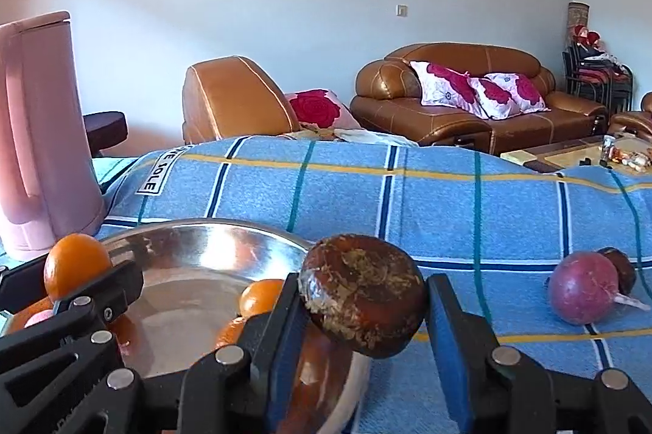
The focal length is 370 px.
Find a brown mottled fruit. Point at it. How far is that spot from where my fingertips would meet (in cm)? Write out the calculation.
Where the fingertips would meet: at (366, 290), depth: about 12.9 cm
Brown mottled fruit: at (363, 295), depth: about 10.3 cm
Ahead = object depth - fingertip depth = 10.3 - 12.9 = -2.6 cm
Right of the fingertips: about -0.1 cm
Down from the fingertips: about -0.6 cm
Straight-line distance = sqrt(ahead^2 + right^2 + down^2) = sqrt((-2.6)^2 + (-0.1)^2 + (-0.6)^2) = 2.7 cm
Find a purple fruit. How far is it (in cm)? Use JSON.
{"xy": [584, 287], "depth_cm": 20.5}
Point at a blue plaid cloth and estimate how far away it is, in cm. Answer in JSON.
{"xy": [421, 207], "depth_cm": 31.2}
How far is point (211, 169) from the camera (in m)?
0.344
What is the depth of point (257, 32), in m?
2.229
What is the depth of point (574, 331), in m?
0.214
